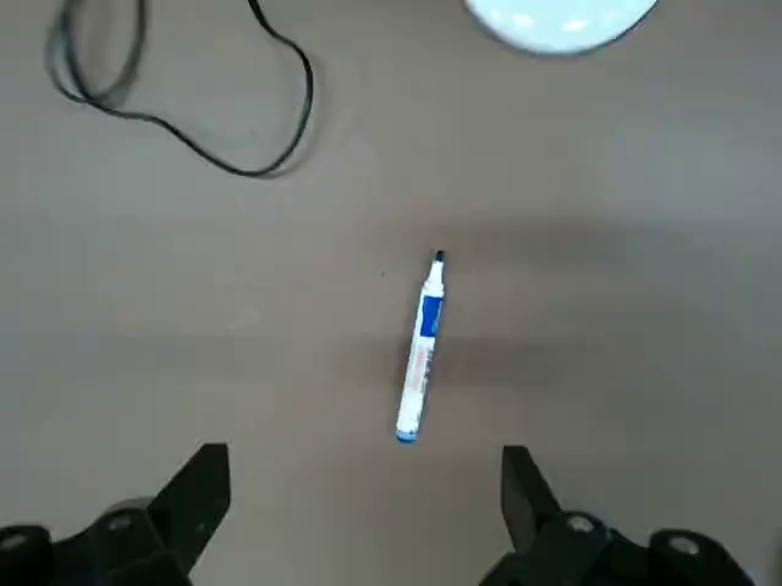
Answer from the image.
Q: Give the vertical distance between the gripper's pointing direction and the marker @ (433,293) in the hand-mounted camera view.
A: Up: 0.034 m
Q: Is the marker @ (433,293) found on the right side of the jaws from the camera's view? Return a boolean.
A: True
